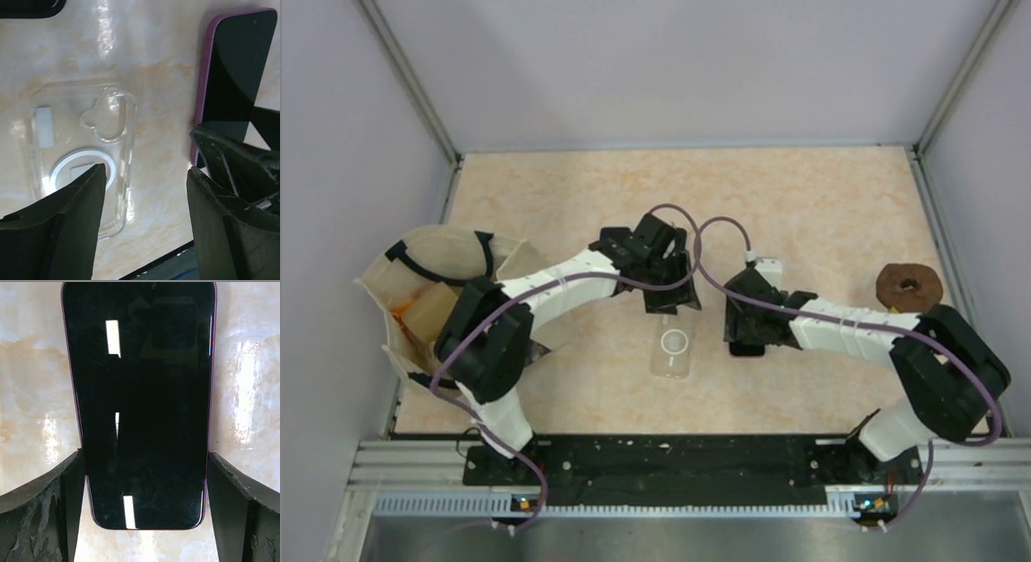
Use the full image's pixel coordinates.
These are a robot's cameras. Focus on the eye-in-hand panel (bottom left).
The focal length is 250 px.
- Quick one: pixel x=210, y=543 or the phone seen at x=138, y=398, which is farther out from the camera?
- Pixel x=210, y=543.
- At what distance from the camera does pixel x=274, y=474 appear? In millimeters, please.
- Around 147 millimeters.
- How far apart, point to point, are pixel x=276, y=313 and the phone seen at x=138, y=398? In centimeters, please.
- Around 8.2 centimeters.
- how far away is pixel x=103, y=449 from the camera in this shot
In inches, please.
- Around 5.8 inches.
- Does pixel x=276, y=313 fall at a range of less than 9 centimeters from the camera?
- Nope.
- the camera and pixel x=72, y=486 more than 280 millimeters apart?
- Nope.
